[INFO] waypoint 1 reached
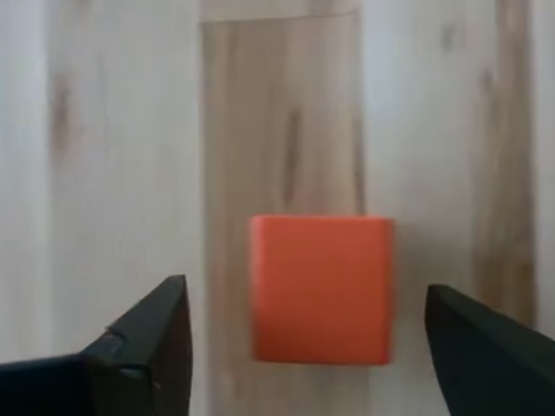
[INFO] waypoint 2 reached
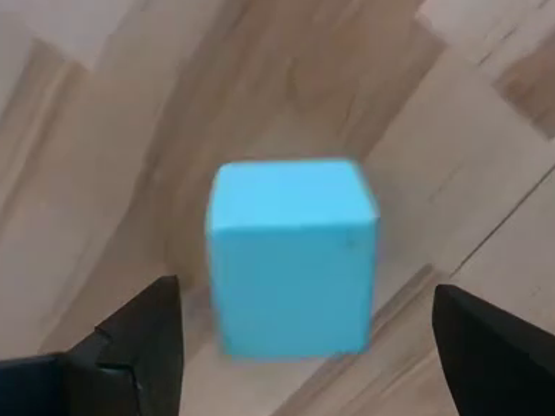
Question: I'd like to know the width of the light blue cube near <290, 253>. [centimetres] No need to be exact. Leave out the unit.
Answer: 3

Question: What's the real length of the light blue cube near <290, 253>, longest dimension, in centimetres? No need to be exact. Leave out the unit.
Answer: 4

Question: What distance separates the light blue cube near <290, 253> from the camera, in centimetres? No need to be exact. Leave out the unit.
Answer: 8

